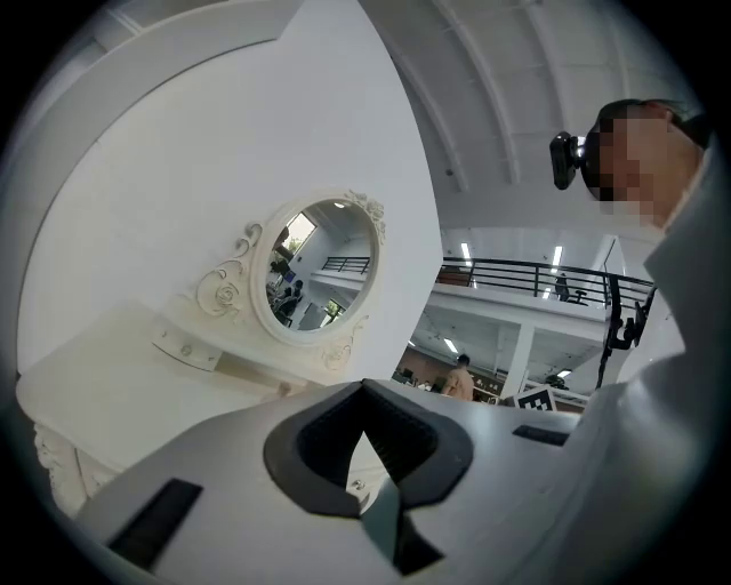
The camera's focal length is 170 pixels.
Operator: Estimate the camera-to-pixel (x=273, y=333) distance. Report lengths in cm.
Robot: 53.2
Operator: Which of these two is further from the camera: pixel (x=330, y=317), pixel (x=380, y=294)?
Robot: pixel (x=380, y=294)
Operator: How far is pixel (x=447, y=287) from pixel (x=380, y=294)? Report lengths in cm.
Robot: 266.4
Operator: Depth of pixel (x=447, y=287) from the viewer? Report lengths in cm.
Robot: 309.4
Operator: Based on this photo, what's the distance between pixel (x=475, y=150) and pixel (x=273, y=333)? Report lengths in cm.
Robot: 504.3
